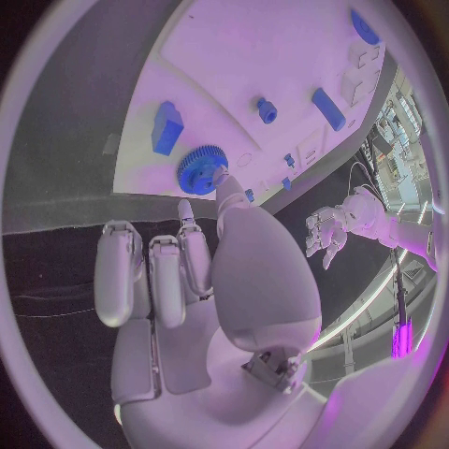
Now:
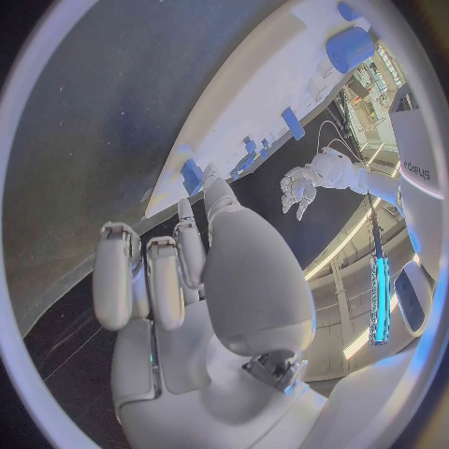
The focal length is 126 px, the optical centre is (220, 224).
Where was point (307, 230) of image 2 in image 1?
[323, 293]
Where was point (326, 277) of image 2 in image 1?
[336, 347]
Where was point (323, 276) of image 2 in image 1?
[332, 346]
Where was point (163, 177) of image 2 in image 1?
[128, 113]
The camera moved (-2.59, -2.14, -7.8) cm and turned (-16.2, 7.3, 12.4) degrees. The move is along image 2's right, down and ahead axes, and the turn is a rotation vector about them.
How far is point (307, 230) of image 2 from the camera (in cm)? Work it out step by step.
In image 1: (323, 293)
Lens distortion: too large to triangulate
Estimated depth ≈ 116.4 cm
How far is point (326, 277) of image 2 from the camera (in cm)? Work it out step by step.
In image 1: (336, 347)
Lens distortion: too large to triangulate
Estimated depth ≈ 229.0 cm
